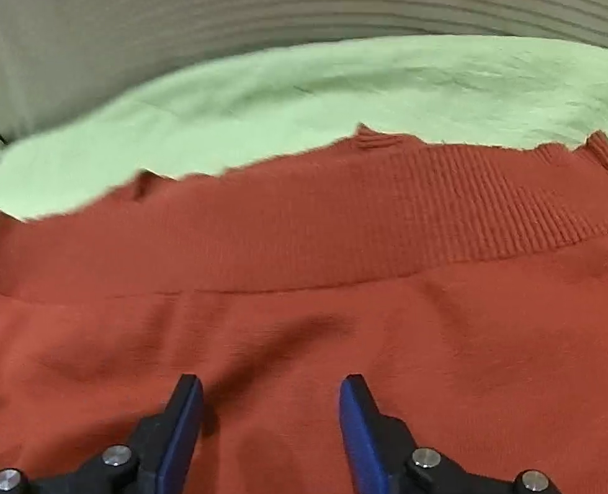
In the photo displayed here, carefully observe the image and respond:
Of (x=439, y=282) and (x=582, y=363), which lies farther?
(x=439, y=282)

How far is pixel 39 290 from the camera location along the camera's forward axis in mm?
181

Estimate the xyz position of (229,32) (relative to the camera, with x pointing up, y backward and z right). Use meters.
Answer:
(0.152, -0.236, -0.048)

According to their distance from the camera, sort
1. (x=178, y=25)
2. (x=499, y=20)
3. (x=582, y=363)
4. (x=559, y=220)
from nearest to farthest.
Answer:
(x=582, y=363) → (x=559, y=220) → (x=499, y=20) → (x=178, y=25)

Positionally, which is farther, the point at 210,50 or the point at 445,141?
the point at 210,50

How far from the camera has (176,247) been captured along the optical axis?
0.574 ft

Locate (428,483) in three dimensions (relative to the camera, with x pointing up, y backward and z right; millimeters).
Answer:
(-45, -62, 26)

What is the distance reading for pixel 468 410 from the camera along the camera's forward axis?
10.7cm

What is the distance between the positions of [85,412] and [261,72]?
22.3cm

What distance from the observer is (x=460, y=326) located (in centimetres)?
12.5

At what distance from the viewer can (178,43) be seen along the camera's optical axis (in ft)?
0.822

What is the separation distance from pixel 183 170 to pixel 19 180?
0.249 meters

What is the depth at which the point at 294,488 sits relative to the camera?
103mm

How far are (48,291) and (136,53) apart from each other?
0.671ft

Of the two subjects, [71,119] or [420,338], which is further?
[71,119]

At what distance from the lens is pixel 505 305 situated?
0.405 feet

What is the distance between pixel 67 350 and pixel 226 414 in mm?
84

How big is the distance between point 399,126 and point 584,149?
0.330ft

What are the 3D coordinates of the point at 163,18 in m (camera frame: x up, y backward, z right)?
(0.173, -0.235, -0.099)

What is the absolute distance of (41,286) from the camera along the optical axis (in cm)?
18.2

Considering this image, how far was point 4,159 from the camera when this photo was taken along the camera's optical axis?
1.264ft

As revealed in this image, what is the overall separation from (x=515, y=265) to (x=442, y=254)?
0.099 ft

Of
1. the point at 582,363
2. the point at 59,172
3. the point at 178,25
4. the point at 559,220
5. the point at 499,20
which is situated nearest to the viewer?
the point at 582,363
